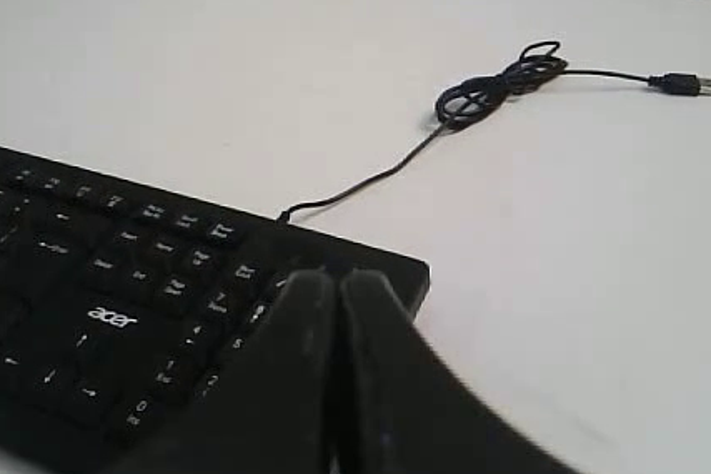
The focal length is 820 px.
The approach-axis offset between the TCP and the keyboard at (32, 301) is 0.207 m.
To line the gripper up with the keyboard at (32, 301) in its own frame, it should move 0.124 m left and 0.112 m down.
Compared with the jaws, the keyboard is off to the left.
